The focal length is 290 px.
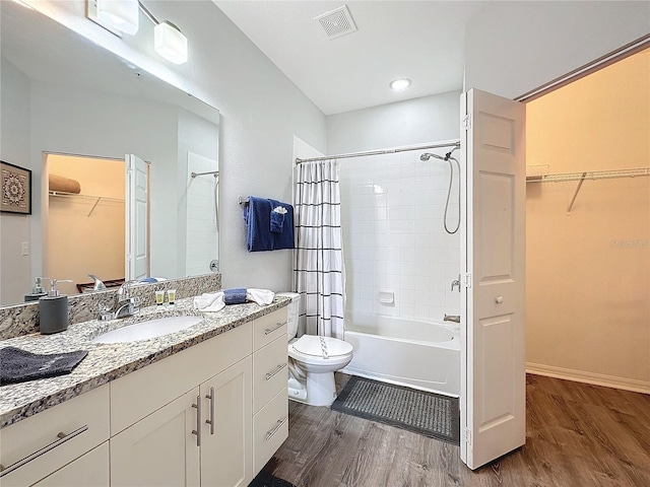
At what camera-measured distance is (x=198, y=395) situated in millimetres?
1027

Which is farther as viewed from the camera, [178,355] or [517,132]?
[517,132]

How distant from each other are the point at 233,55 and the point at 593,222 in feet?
10.2

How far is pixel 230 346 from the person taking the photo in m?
1.18

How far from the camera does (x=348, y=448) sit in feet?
5.49

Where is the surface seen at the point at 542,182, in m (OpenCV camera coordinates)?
(1.94, -0.55, 2.54)

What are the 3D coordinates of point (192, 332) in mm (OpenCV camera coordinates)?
(-484, 324, 1043)

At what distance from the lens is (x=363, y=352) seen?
254cm

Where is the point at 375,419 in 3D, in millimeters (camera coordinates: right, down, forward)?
(340, 1193, 1936)

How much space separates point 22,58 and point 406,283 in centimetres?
294

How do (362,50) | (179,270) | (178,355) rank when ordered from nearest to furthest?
1. (178,355)
2. (179,270)
3. (362,50)

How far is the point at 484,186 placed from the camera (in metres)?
1.53

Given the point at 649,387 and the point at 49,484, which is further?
the point at 649,387

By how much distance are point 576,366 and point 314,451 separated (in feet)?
7.81

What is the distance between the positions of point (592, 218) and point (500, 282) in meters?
1.58

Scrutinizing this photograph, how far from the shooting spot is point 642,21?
41.7 inches

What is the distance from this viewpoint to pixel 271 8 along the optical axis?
1774 millimetres

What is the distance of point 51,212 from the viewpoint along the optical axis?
1100mm

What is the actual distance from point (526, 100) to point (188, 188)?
78.4 inches

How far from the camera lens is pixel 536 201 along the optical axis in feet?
8.47

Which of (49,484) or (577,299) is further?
(577,299)

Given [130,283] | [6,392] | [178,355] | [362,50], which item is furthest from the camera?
[362,50]

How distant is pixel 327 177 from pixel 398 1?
1.27m
